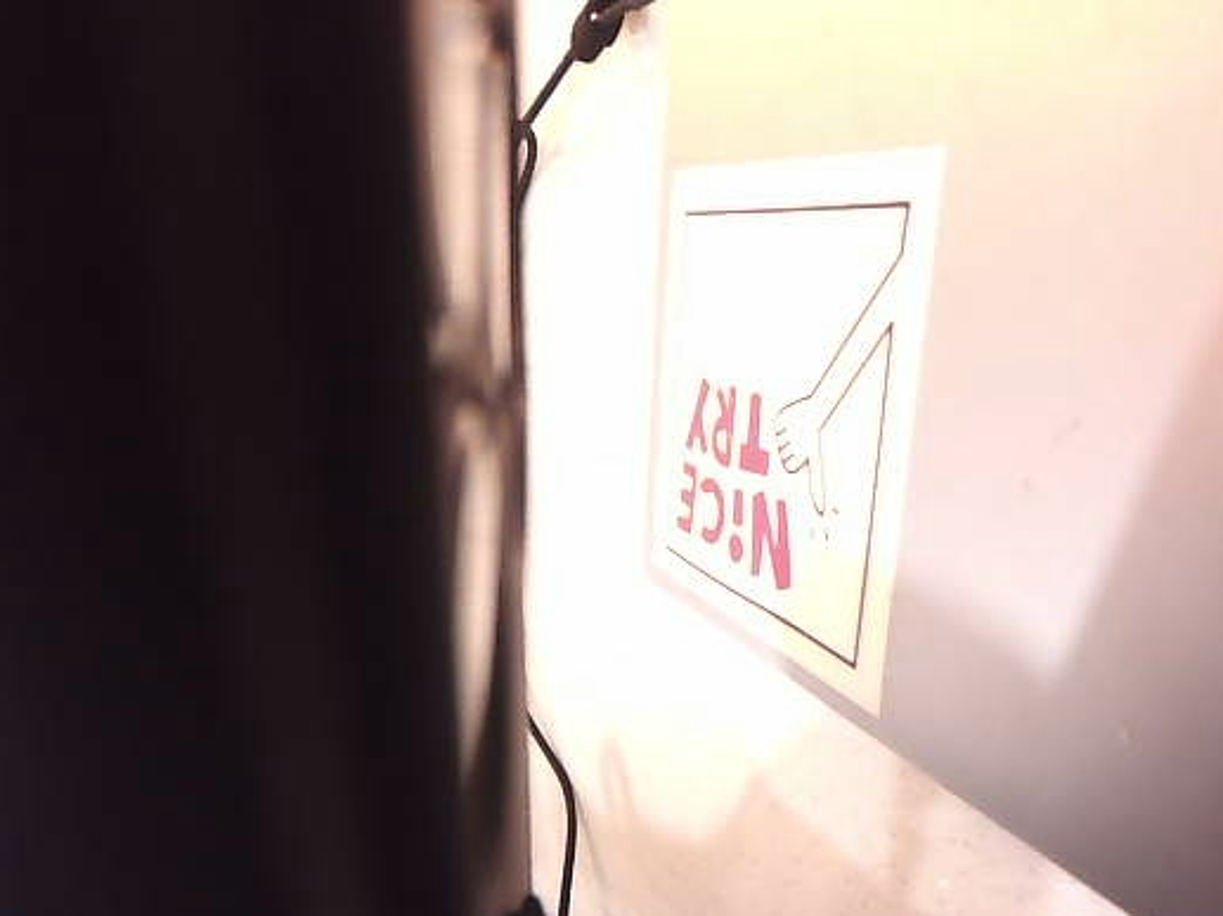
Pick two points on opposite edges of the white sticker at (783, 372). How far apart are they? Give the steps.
Actual span ≈ 9.1 cm
Endpoints: (754, 635), (808, 160)
Apparent span = √((808 − 754)² + (635 − 160)²) = 478 px
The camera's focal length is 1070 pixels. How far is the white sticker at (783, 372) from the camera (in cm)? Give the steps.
Distance = focal length × actual span / apparent span = 1070 × 9.1 / 478 = 20.4 cm
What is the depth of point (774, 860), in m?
0.26
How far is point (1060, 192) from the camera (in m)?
0.14
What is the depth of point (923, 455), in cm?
16.5
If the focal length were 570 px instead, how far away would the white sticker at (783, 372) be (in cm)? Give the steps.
Distance = focal length × actual span / apparent span = 570 × 9.1 / 478 = 10.9 cm
